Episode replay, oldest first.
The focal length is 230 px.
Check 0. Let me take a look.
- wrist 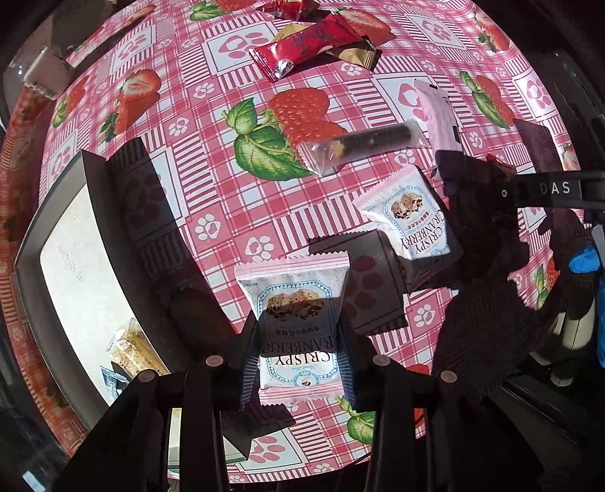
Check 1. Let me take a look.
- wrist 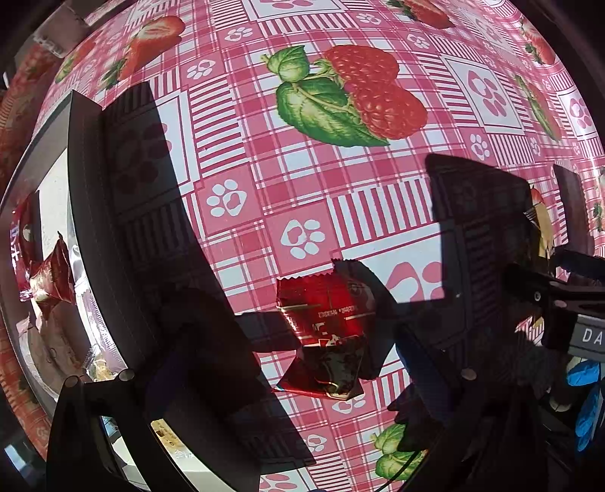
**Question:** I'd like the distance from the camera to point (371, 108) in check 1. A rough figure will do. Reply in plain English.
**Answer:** It's 91 millimeters away.

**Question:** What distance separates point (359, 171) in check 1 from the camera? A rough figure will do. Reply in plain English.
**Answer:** 94 millimeters from the camera.

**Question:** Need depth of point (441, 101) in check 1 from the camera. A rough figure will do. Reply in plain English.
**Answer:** Somewhere near 89 millimeters.

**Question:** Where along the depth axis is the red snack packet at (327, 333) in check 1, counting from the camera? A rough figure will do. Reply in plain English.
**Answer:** 87 millimeters, roughly.

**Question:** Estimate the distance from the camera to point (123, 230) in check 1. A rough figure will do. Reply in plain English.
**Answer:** Maybe 98 millimeters.

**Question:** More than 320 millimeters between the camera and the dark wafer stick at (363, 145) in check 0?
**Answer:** no

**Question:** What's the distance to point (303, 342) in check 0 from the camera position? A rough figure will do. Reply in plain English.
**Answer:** It's 102 millimeters away.

